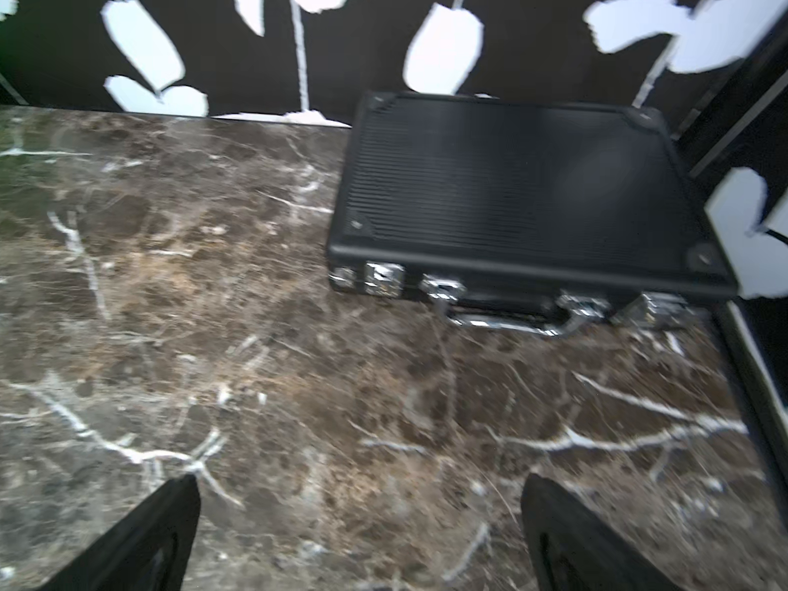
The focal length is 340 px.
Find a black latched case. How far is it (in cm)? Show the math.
Position in the image: (528, 205)
Endpoints: (337, 199), (706, 221)
Span in the image = √((706 − 337)² + (221 − 199)²) = 370 px
Actual span ≈ 29.0 cm
Depth = focal length × actual span ÷ span in the image = 340 × 29.0 ÷ 370 = 26.6 cm
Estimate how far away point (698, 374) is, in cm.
26.6
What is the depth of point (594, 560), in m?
0.066
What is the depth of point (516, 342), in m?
0.283
